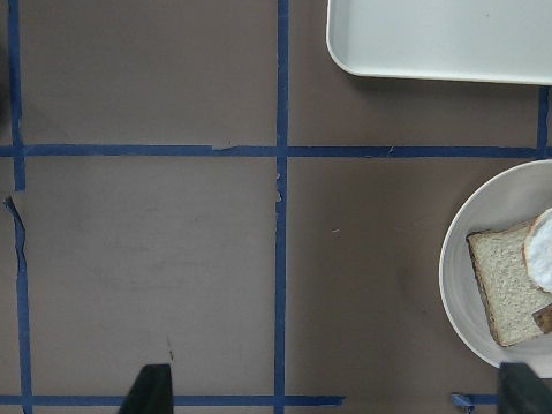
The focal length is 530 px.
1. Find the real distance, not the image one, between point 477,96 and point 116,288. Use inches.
Somewhere around 14.9 in.
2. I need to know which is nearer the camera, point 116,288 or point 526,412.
Point 526,412 is in front.
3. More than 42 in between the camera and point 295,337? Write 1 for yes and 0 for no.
0
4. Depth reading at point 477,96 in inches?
About 19.0 in from the camera.
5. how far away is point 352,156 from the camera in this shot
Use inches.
19.3 in from the camera.
